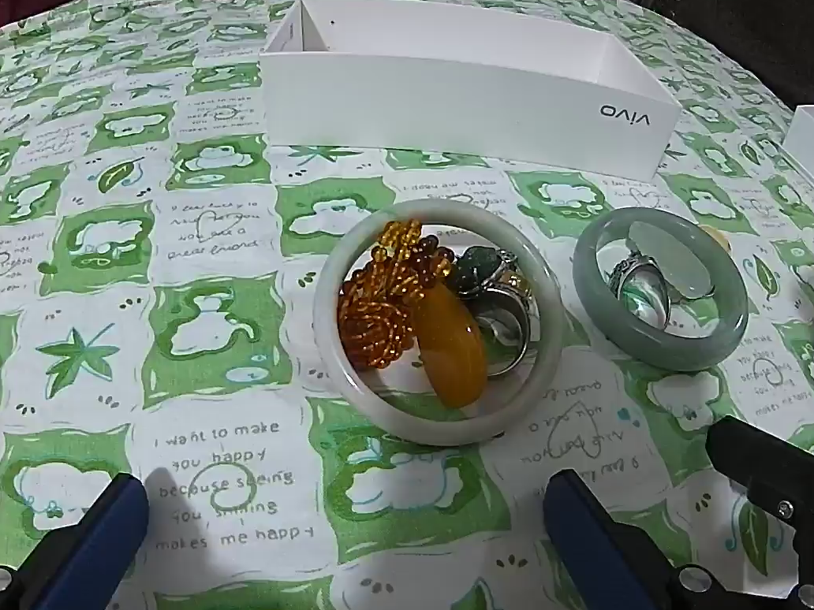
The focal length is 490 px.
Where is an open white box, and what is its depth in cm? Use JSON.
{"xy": [464, 98], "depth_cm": 17.6}
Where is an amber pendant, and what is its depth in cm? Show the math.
Location: (453, 350)
Edge pixels: (433, 282), (466, 404)
Apparent size = √((466 − 433)² + (404 − 282)²) = 126 px
True size ≈ 3.3 cm
Depth = focal length × true size / apparent size = 490 × 3.3 / 126 = 12.8 cm
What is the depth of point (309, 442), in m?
0.121
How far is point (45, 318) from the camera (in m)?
0.144
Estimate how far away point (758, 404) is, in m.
0.122
